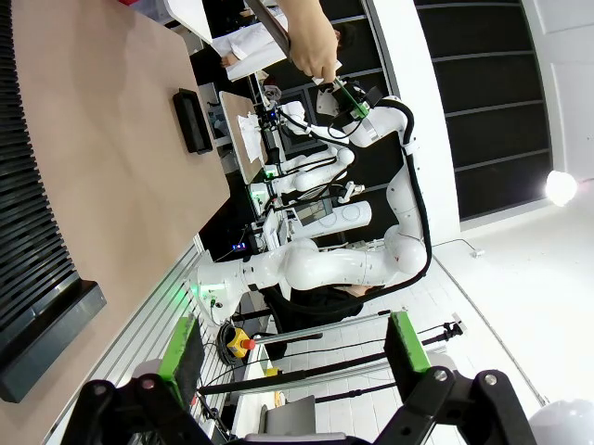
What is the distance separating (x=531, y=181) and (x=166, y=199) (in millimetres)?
5917

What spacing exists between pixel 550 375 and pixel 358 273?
252.0cm

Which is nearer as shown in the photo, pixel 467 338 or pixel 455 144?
pixel 467 338

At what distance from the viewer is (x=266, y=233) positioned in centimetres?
220.0

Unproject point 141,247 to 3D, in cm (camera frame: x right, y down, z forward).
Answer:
(-26.2, 3.5, 52.9)

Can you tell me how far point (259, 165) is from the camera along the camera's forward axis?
7.934 feet

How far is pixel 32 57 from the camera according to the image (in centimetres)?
30.3

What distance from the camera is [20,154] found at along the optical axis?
26.7 centimetres

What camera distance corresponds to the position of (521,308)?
297.0cm

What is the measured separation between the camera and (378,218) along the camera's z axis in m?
5.146

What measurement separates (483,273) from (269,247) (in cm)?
303.1

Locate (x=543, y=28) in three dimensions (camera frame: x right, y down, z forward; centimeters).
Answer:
(381.3, -308.0, 348.9)

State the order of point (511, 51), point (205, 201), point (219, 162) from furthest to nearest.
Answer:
1. point (511, 51)
2. point (219, 162)
3. point (205, 201)

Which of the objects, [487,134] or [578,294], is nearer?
[578,294]

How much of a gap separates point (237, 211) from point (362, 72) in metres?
3.335

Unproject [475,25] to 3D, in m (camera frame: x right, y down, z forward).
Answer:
(2.669, -3.013, 3.865)

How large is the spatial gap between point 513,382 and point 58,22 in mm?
3287

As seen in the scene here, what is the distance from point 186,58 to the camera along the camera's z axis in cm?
96.5

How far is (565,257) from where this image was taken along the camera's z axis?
3401mm

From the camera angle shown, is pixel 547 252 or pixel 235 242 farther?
pixel 547 252

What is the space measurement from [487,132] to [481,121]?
0.199 m

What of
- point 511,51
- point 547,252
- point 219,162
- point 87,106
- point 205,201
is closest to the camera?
point 87,106

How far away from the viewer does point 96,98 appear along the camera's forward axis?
0.459 m
